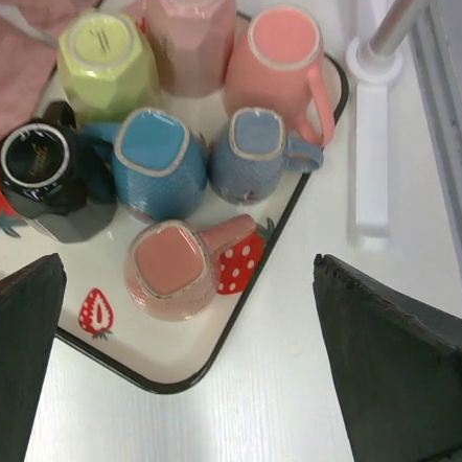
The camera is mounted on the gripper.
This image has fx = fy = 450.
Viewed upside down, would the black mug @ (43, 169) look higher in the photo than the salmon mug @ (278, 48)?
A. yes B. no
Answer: A. yes
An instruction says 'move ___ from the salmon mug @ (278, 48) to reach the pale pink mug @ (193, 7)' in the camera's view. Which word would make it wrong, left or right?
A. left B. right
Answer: B. right
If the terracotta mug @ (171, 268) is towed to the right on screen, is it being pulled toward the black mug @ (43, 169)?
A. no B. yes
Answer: A. no
